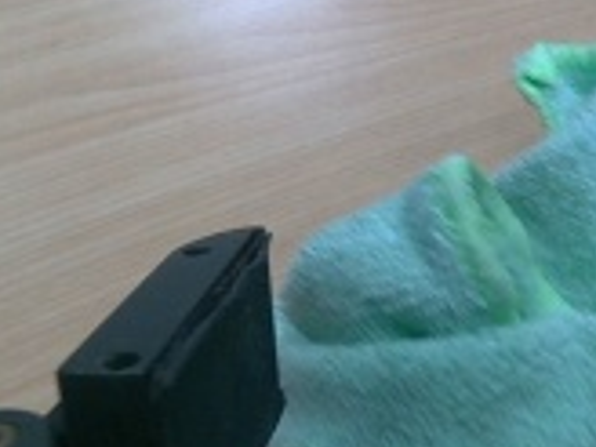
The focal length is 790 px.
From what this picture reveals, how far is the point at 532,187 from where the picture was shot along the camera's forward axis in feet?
0.486

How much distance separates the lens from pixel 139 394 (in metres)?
0.074

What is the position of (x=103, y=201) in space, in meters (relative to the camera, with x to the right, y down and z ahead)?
(-0.051, -0.005, 0.235)

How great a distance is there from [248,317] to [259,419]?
0.013 metres

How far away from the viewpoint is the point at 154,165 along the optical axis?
241mm

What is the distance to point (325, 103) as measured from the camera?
0.249m

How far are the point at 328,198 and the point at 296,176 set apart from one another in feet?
0.041

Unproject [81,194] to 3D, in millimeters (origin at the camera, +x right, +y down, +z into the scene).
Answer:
(-58, -7, 238)

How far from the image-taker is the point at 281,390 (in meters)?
0.124

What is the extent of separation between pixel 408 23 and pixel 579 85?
0.312 feet

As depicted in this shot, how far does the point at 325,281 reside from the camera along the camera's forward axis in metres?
0.129

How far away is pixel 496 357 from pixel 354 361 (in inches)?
0.88

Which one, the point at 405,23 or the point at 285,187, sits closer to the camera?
the point at 285,187

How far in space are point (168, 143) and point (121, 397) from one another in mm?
176

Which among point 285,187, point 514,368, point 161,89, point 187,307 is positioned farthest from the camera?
point 161,89

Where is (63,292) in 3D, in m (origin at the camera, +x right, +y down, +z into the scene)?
(-0.058, 0.018, 0.217)

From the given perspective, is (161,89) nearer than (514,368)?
No

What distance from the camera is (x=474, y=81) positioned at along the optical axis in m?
0.247

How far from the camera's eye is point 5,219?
0.772 ft

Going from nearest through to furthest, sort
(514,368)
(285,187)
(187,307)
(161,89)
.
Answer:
(187,307) < (514,368) < (285,187) < (161,89)

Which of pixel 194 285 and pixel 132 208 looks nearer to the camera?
pixel 194 285

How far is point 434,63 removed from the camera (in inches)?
10.00
